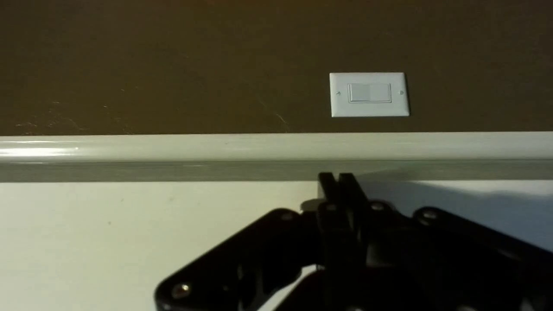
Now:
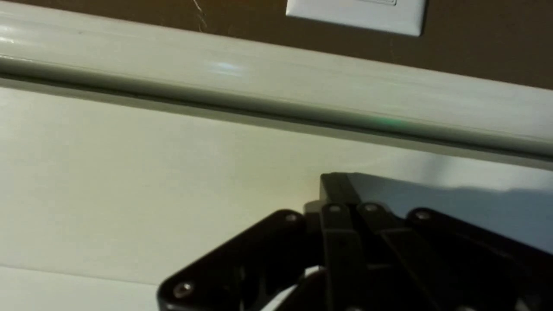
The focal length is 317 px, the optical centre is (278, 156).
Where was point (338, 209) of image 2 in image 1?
on the gripper
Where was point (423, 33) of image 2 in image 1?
[410, 113]
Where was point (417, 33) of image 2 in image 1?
[407, 114]
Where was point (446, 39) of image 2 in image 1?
[425, 114]
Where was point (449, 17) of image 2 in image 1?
[423, 102]
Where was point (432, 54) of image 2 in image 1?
[420, 124]
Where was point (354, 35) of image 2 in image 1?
[372, 121]
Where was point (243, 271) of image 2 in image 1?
on the gripper
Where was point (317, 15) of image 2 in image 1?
[349, 114]
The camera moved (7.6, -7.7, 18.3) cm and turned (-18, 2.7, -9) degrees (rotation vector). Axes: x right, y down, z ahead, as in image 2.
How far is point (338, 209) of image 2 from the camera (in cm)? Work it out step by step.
Match in image 1: it moves with the camera, so can't triangulate
Depth ≈ 12.7 cm
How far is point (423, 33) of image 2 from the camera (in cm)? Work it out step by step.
Match in image 1: (410, 113)
Lens distortion: small
Without the rotation = (410, 113) rotated by (18, -2.7, 9) degrees = (417, 28)
Shift in x = 417 - 423 = -6 px, too small to triangulate
Depth ≈ 29.2 cm
